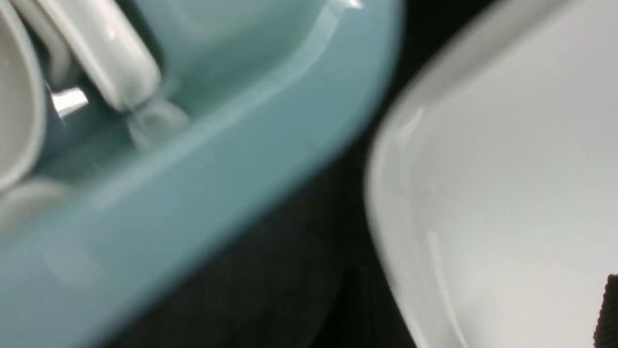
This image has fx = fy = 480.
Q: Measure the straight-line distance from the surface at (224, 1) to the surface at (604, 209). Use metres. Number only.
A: 0.155
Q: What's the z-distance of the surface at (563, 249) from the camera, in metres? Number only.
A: 0.170
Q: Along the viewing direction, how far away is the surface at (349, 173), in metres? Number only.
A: 0.147
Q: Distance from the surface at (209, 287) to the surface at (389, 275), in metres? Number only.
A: 0.054
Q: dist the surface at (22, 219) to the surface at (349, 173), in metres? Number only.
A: 0.087
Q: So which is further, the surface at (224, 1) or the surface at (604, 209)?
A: surface at (604, 209)
